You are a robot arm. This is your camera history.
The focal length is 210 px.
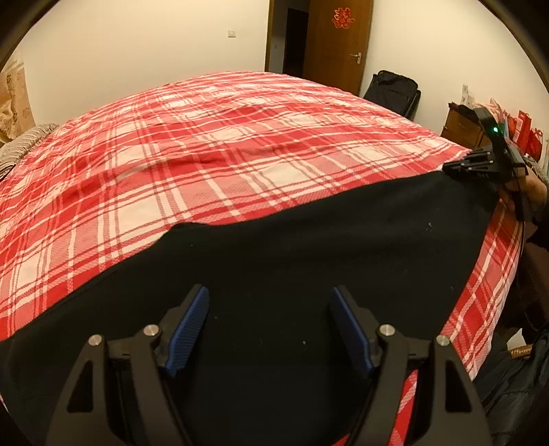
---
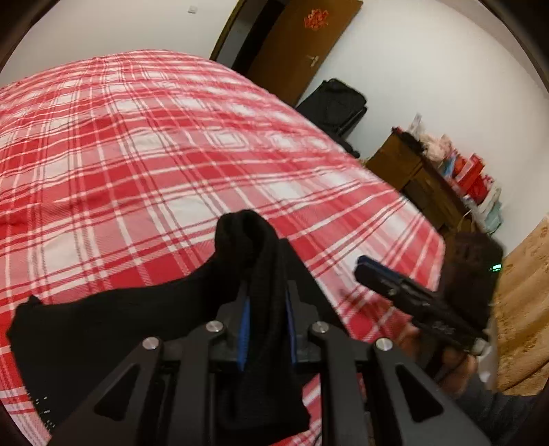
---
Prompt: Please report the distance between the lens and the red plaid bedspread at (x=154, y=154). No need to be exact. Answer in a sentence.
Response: The red plaid bedspread at (x=154, y=154) sits 0.28 m from the camera.

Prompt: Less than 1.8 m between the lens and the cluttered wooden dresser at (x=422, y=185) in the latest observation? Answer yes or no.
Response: Yes.

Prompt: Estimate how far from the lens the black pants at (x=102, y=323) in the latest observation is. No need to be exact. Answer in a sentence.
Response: Measured from the camera, the black pants at (x=102, y=323) in the latest observation is 0.12 m away.

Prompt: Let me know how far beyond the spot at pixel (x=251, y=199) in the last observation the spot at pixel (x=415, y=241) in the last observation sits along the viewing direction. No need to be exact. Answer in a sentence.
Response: Compared with the spot at pixel (x=251, y=199) in the last observation, the spot at pixel (x=415, y=241) in the last observation is farther from the lens by 0.06 m.

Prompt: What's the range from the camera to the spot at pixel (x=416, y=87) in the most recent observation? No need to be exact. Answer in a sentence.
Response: The camera is separated from the spot at pixel (x=416, y=87) in the most recent observation by 1.27 m.

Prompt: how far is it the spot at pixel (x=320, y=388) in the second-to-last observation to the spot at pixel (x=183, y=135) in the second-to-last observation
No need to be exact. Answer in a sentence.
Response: Measured point to point, the spot at pixel (x=320, y=388) in the second-to-last observation and the spot at pixel (x=183, y=135) in the second-to-last observation are 0.39 m apart.

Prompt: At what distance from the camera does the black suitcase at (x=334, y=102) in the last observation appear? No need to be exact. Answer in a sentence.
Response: Looking through the camera, the black suitcase at (x=334, y=102) in the last observation is about 1.82 m away.

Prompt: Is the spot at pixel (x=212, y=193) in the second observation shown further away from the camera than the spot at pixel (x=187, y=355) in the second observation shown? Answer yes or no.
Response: Yes.

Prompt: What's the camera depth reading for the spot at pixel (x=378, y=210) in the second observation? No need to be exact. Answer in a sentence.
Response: Looking through the camera, the spot at pixel (x=378, y=210) in the second observation is about 0.40 m away.

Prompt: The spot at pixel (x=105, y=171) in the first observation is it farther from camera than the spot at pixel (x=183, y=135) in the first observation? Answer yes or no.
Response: No.

